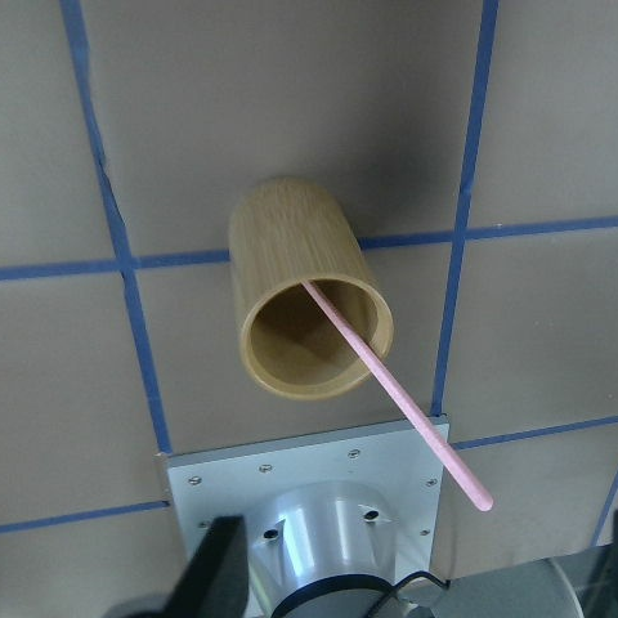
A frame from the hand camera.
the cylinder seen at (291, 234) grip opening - 7 centimeters
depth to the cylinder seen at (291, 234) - 33 centimeters
